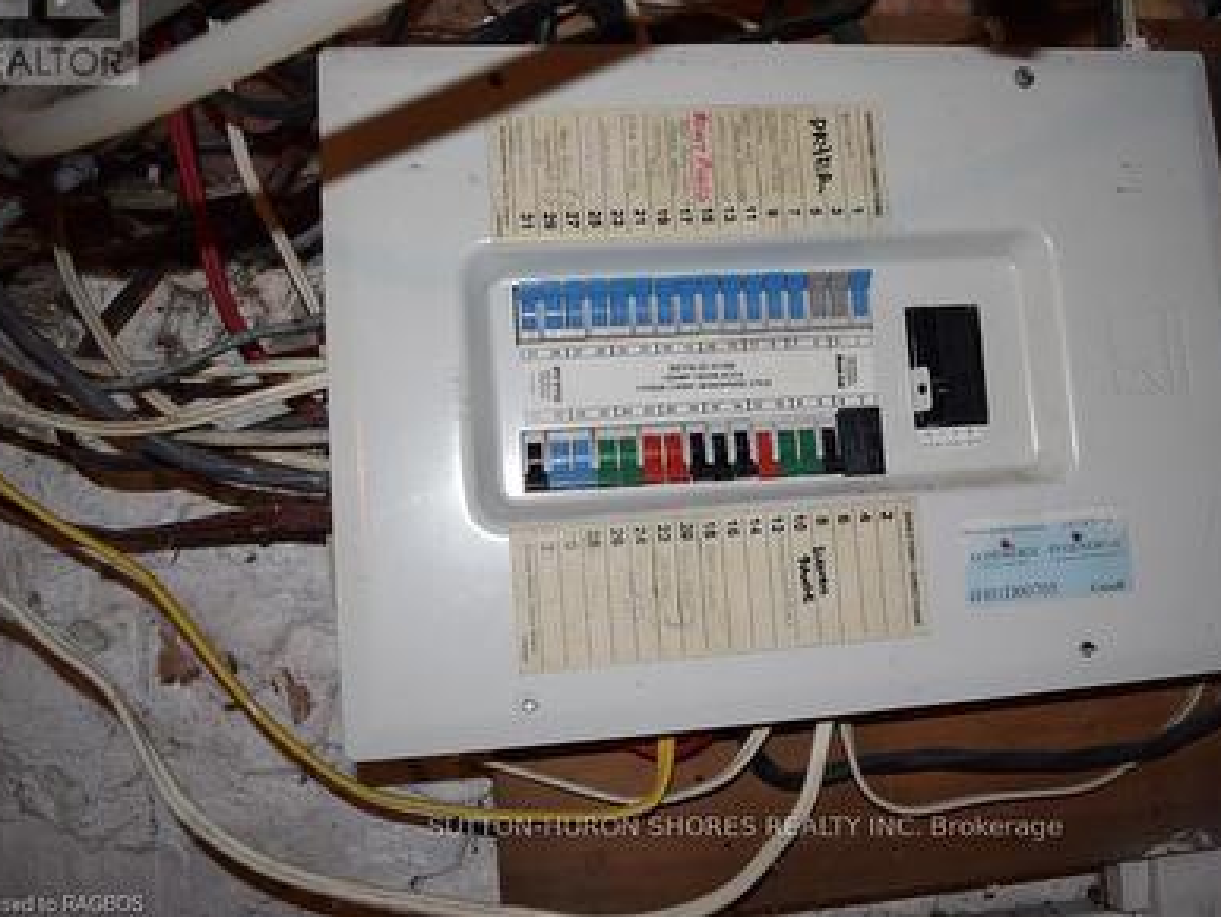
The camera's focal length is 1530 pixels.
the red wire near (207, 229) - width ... 10 mm
